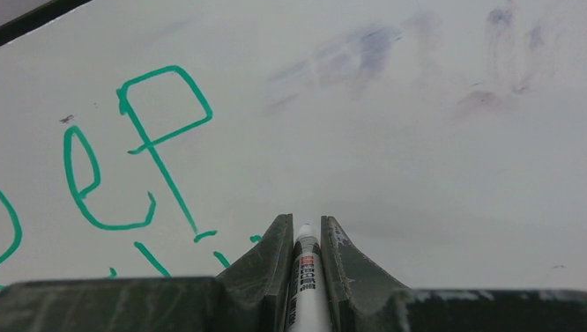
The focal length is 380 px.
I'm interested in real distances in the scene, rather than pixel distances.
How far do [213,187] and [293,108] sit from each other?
0.049 meters

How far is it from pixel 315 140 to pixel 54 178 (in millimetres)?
109

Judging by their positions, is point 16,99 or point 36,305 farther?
point 16,99

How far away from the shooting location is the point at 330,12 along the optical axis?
0.156m

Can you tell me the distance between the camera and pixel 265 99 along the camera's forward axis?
0.534 ft

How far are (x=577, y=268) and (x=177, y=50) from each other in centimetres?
24.9

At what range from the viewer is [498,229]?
0.201 m

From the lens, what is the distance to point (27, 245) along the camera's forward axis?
167mm

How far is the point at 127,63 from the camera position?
5.95 inches

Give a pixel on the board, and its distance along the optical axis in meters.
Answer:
[462, 165], 0.185 meters

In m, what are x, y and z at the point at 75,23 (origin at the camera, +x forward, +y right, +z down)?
(0.144, -0.081, -0.053)

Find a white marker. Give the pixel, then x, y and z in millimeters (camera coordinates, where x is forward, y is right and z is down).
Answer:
(308, 296), at (90, 4, 31)

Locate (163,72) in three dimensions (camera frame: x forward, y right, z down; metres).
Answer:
(0.154, -0.051, -0.037)

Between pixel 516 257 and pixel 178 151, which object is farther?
pixel 516 257

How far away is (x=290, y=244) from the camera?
0.381ft

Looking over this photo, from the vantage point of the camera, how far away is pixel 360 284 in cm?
7.9

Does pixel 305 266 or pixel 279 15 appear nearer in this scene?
pixel 305 266

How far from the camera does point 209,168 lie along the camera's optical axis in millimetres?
168

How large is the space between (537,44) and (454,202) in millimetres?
85
